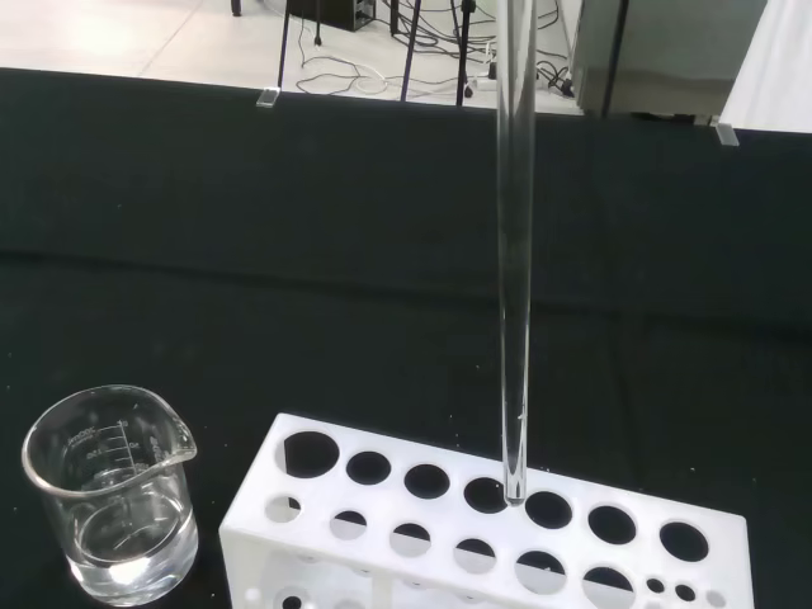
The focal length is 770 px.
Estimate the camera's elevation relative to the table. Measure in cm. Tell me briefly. The camera is at 38.6 cm.
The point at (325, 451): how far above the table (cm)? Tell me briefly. Its height is 7.7 cm.
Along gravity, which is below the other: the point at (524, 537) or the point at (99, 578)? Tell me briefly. The point at (99, 578) is lower.
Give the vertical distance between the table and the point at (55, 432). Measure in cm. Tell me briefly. It's 8.5 cm up.
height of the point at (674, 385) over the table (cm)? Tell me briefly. It's 0.0 cm up.
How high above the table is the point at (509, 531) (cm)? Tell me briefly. It's 10.1 cm up.
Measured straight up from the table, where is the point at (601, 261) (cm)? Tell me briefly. It's 0.0 cm up.
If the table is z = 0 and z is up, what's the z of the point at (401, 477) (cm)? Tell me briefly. It's 9.1 cm up.
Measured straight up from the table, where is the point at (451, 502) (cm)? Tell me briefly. Its height is 9.5 cm.
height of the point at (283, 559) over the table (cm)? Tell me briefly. It's 6.2 cm up.
